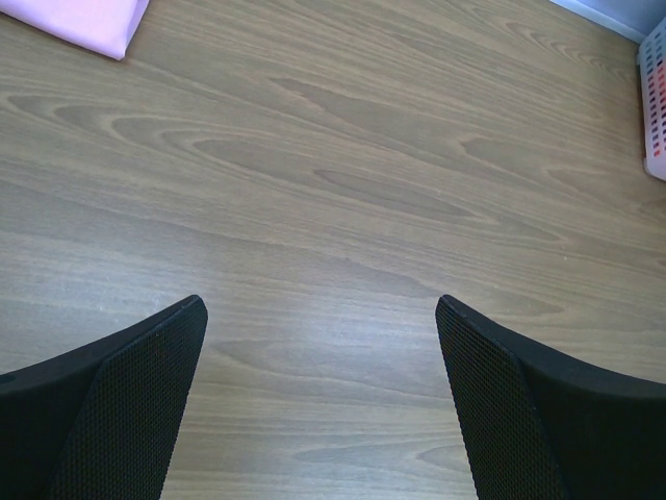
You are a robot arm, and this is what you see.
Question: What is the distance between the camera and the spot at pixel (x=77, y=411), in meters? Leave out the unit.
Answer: 0.077

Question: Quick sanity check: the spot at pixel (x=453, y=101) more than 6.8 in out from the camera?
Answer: yep

